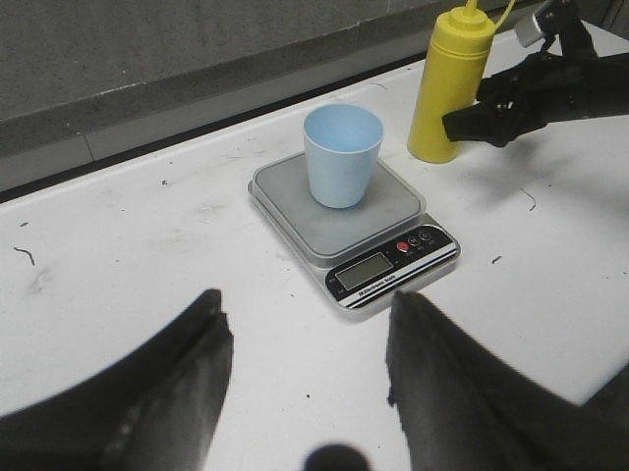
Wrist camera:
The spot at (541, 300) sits 0.457m from the camera.
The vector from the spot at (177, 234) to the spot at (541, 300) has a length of 0.364m.
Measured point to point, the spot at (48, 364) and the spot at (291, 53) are 0.435m apart.
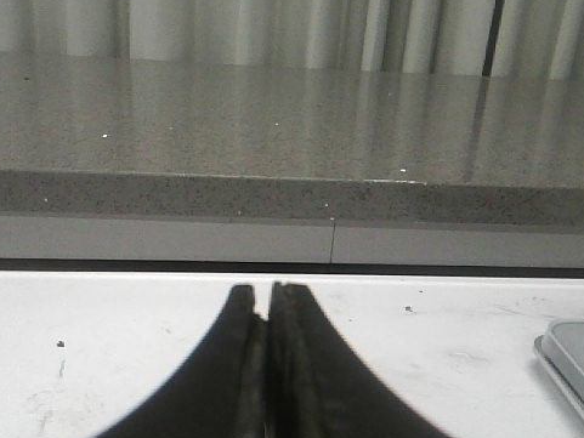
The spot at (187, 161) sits 0.548m from the camera.
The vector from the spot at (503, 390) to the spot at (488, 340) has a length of 0.062m.
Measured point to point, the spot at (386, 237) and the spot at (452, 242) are 0.063m apart.
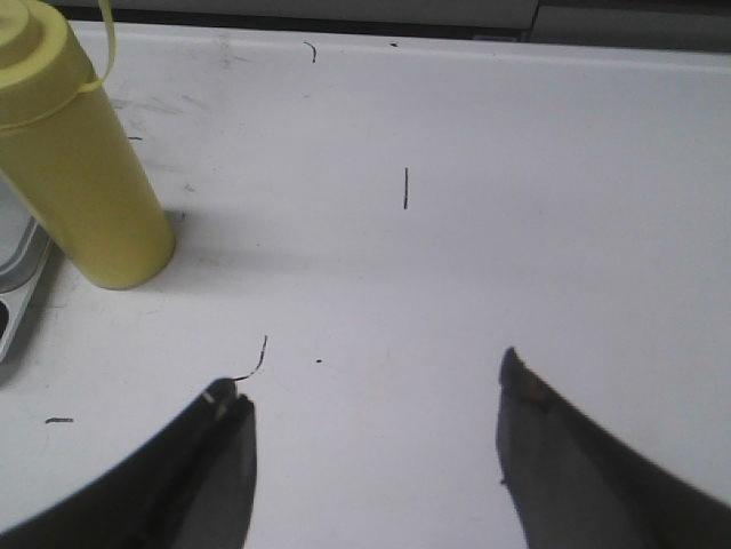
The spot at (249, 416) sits 0.112m from the camera.
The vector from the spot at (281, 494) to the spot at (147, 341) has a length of 0.124m.
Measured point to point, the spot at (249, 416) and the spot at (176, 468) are 0.034m apart.
